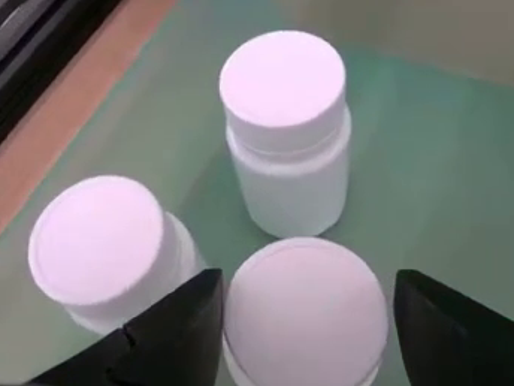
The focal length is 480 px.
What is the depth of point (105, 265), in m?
0.118
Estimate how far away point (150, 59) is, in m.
0.247
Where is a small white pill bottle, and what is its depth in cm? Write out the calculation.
Location: (284, 71)
Edge pixels: (227, 142), (350, 126)
Apparent span = sqrt((350 - 227)**2 + (142 - 126)**2) = 124 px
Physical span ~ 3.9 cm
Depth = focal length * physical span / apparent span = 480 * 3.9 / 124 = 15.1 cm
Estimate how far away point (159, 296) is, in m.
0.124
